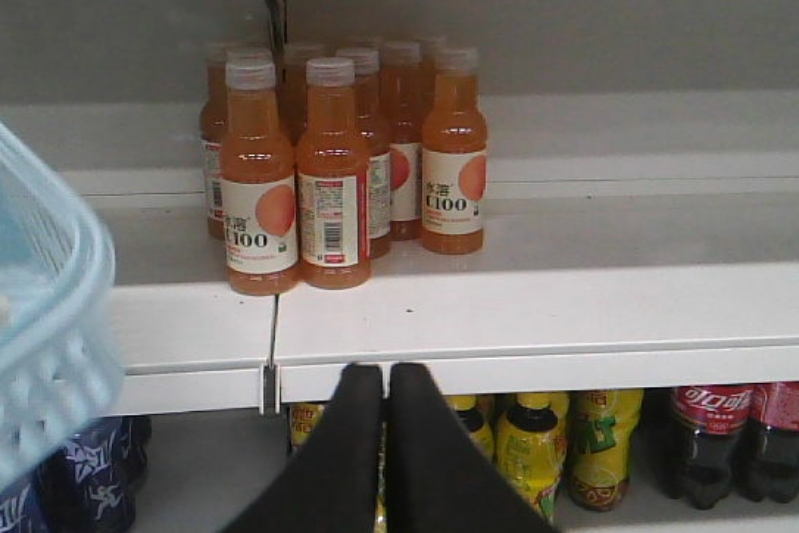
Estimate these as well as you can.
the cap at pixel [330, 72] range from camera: 596 millimeters
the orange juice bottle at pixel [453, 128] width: 59 millimeters
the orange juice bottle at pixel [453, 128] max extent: 197 millimeters
